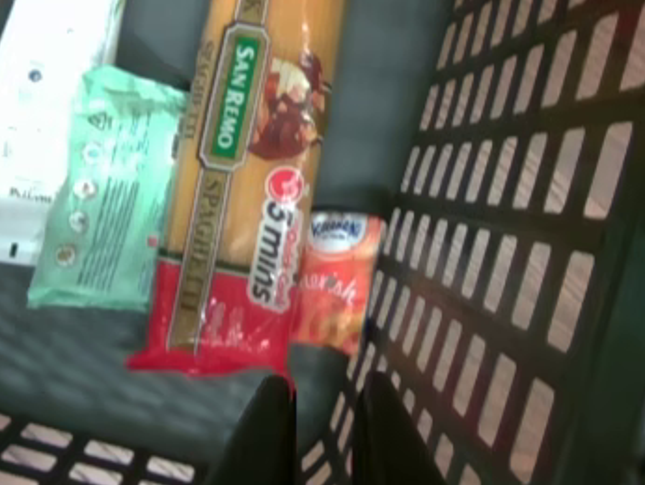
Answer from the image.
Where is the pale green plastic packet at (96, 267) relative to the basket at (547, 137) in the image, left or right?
left
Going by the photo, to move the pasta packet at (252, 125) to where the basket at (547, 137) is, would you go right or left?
right
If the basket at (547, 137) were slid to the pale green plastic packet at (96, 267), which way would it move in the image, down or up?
down
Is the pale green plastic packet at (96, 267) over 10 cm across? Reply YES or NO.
NO
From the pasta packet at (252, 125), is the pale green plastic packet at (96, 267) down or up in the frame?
down
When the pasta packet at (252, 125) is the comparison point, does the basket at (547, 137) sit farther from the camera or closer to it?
closer
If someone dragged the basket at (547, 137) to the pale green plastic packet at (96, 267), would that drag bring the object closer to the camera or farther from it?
farther
